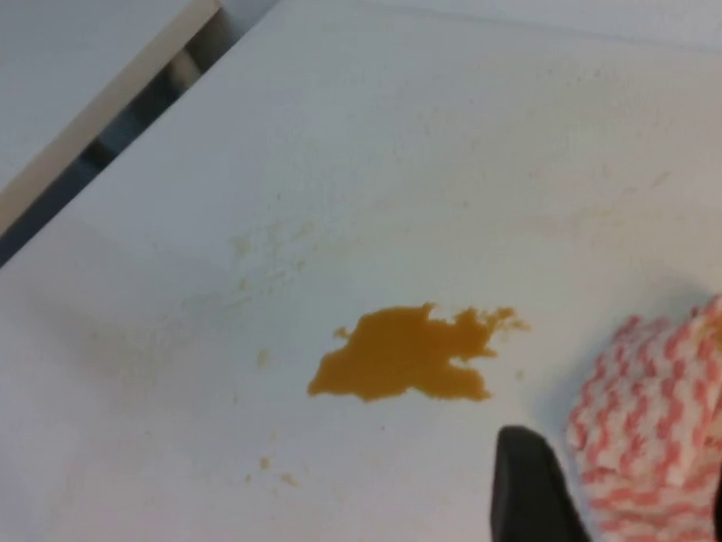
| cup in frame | no |
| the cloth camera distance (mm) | 330 |
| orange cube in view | no |
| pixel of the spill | (410, 356) |
